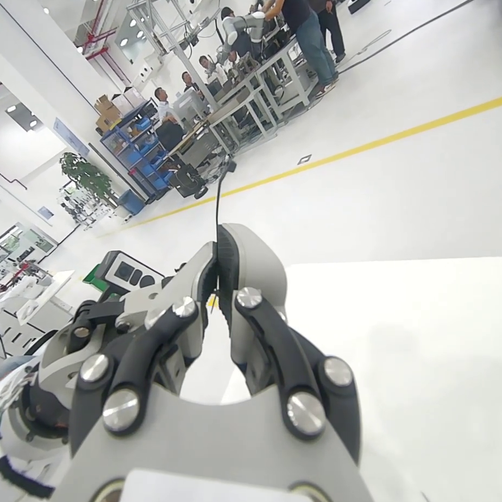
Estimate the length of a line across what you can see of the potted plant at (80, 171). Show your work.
True size ~ 134.4 cm
Edge pixels: (61, 157), (116, 199)
Size in the image = sqrt((116 - 61)**2 + (199 - 157)**2) = 69 px
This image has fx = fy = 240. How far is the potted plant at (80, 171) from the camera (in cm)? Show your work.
Depth = focal length * true size / size in the image = 240 * 134.4 / 69 = 467.5 cm
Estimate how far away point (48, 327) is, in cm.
253.6
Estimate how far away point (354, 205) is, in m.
1.59
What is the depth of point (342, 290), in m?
0.43
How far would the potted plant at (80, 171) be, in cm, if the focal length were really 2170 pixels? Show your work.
Depth = focal length * true size / size in the image = 2170 * 134.4 / 69 = 4226.8 cm
